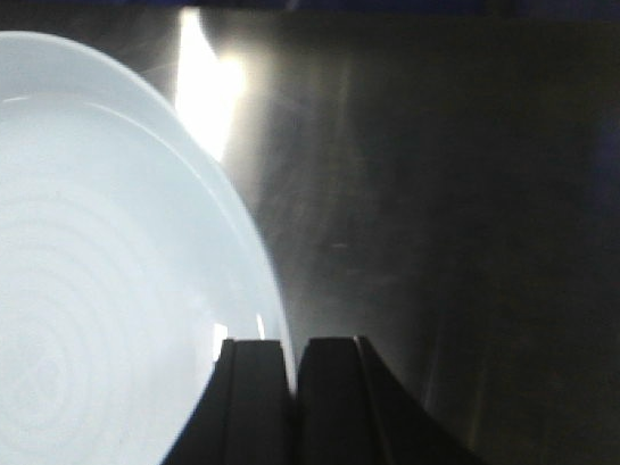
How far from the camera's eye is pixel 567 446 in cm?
24.5

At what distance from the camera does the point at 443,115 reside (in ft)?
1.036

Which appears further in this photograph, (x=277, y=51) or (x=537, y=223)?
(x=277, y=51)

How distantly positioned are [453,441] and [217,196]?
8.3 cm

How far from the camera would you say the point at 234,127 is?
0.346m

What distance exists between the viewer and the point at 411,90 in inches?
12.82

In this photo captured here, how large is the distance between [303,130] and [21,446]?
21.9 cm

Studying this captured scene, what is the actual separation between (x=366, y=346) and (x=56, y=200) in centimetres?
11.8

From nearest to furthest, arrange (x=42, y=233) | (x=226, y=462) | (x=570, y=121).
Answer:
(x=226, y=462)
(x=42, y=233)
(x=570, y=121)

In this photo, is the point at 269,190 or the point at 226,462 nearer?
the point at 226,462

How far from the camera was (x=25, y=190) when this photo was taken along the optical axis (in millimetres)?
180

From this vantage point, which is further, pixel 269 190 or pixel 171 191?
pixel 269 190

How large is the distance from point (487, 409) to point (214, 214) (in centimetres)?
17.4

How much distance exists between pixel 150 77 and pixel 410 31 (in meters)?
0.172

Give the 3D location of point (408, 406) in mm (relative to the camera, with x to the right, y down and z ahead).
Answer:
(16, 28, 91)

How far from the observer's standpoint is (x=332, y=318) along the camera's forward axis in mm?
289

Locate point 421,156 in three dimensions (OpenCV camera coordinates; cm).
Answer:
(6.1, -4.2, 31.1)

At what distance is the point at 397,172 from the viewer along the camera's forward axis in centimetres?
31.1

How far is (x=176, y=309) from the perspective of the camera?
0.168 m

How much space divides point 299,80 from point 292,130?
1.35 inches

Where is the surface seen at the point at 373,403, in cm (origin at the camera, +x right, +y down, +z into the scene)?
(1.0, 2.7, 9.2)

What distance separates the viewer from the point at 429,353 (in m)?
0.272

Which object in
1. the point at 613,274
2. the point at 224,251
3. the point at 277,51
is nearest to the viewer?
the point at 224,251
